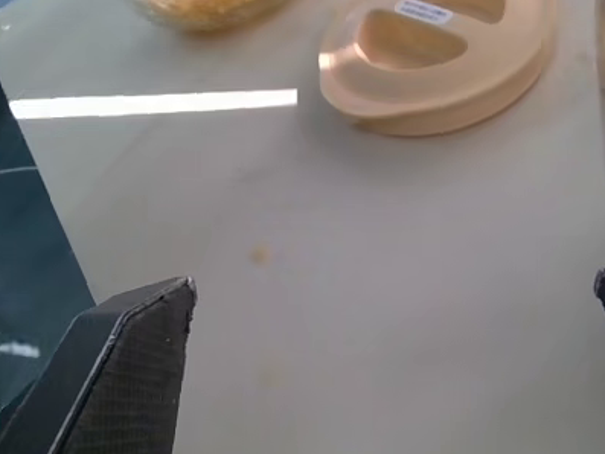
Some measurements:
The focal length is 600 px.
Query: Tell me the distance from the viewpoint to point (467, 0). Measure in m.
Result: 0.343
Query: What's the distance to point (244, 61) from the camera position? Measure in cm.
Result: 41.0
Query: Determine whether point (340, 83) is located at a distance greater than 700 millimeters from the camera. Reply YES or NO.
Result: NO
